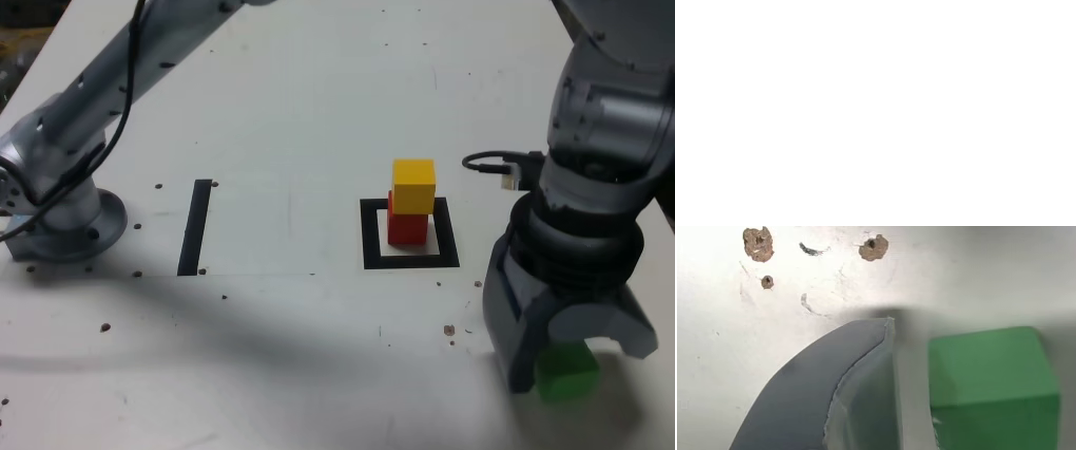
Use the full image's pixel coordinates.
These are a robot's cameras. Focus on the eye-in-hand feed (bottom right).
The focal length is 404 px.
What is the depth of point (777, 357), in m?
0.167
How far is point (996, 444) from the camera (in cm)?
12.9
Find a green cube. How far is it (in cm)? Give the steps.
Position in the image: (993, 403)
Opposite edges: (931, 409), (1060, 398)
Size in the image = sqrt((1060 - 931)^2 + (409 - 398)^2) = 129 px
Physical size: about 3.8 cm
Distance = focal length * physical size / size in the image = 404 * 3.8 / 129 = 11.9 cm
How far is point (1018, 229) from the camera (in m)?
0.131
